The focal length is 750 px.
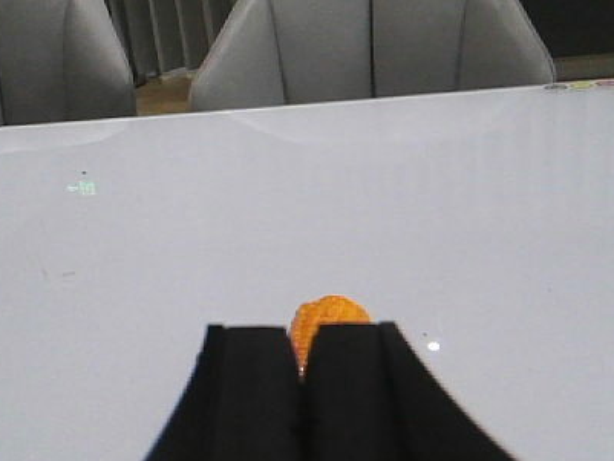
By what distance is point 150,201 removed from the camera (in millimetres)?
684

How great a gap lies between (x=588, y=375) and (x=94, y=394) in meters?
0.276

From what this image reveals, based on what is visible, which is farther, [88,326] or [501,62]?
[501,62]

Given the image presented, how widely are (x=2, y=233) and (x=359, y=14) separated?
1.993ft

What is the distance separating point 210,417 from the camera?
3.72 inches

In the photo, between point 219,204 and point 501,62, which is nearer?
point 219,204

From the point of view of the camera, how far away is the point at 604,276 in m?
0.505

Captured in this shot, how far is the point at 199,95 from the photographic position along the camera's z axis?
0.999 meters

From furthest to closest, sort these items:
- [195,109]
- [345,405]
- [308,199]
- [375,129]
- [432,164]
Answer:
[195,109]
[375,129]
[432,164]
[308,199]
[345,405]

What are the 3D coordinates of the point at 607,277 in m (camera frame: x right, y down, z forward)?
(0.196, 0.030, 0.503)

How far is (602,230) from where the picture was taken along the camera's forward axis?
0.560 m

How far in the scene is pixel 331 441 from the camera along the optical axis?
0.094 meters

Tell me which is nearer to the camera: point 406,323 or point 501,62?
point 406,323

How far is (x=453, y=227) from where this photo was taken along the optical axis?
0.586 metres

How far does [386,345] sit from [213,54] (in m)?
0.954

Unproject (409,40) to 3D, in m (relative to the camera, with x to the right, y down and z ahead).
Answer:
(0.142, -0.262, 1.029)

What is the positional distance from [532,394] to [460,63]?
2.199 ft

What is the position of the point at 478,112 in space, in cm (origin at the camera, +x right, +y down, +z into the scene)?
(18.6, -12.8, 81.7)

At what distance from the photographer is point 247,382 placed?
102 millimetres

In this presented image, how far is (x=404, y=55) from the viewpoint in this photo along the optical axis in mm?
1036

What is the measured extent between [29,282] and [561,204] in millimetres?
416

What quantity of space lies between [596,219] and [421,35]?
51.5cm

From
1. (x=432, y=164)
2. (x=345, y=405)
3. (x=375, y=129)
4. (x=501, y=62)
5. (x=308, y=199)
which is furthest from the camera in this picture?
(x=501, y=62)
